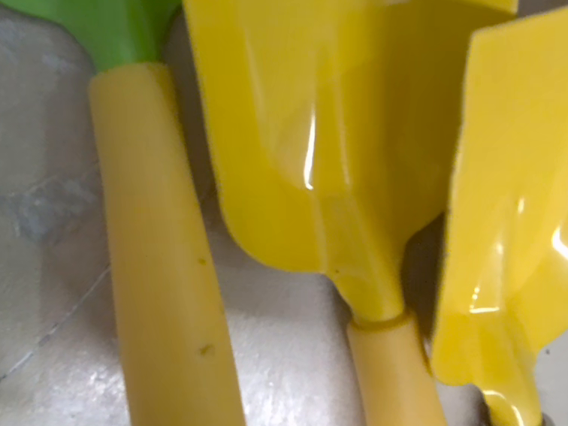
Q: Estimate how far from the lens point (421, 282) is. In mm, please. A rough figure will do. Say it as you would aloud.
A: One hundred thirty millimetres.
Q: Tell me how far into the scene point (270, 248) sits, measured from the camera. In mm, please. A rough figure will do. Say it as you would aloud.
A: One hundred twelve millimetres.
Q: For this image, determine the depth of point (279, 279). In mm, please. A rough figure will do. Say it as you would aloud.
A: One hundred twenty-six millimetres.
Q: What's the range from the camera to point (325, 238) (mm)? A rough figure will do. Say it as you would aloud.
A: One hundred twenty-one millimetres.
